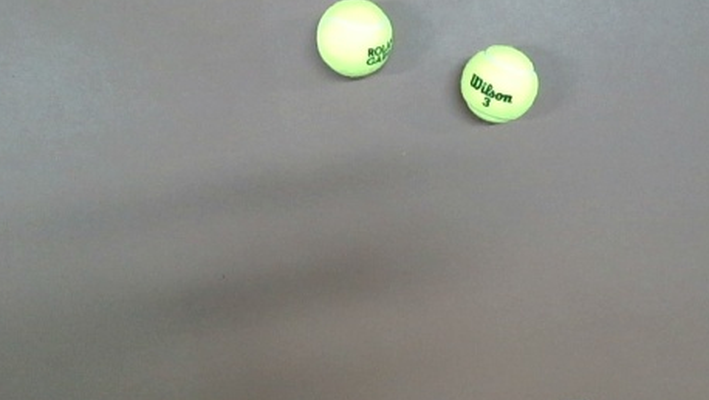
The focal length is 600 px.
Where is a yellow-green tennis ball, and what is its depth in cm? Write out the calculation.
Pixel: (353, 27)
Edge pixels: (318, 37), (392, 37)
Size in the image = 392 - 318 = 74 px
Physical size ≈ 6.4 cm
Distance = focal length × physical size / size in the image = 600 × 6.4 / 74 = 51.9 cm
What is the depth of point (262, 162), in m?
0.590
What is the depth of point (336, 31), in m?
0.508
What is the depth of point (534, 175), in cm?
59.5
